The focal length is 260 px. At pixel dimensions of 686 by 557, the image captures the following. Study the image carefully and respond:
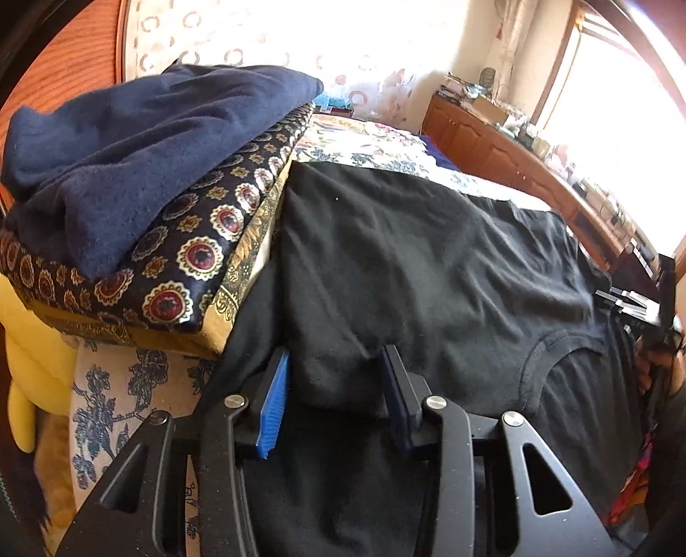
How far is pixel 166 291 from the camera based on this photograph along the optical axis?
6.2 cm

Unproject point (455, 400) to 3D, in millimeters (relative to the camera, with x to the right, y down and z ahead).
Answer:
(60, 57, 116)

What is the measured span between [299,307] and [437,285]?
0.087 m

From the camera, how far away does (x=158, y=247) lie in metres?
0.069

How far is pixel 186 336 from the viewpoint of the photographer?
88 mm

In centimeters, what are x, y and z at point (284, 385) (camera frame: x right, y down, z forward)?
(-2.1, 3.8, 9.8)

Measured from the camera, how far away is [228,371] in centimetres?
9.7

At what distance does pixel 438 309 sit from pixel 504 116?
1.794m

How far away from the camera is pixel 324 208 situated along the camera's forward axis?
0.165m

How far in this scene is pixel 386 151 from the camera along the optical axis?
96.8 cm

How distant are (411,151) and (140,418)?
1.259 m

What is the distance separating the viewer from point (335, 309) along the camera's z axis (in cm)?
12.9

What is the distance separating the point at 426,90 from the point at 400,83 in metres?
0.250

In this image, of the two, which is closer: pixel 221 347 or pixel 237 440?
pixel 237 440

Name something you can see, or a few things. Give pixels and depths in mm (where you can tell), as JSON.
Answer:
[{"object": "bed", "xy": [107, 393]}, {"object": "black tee", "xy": [428, 266], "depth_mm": 164}]

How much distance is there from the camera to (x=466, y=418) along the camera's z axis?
0.217 ft

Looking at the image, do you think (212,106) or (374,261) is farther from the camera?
(374,261)
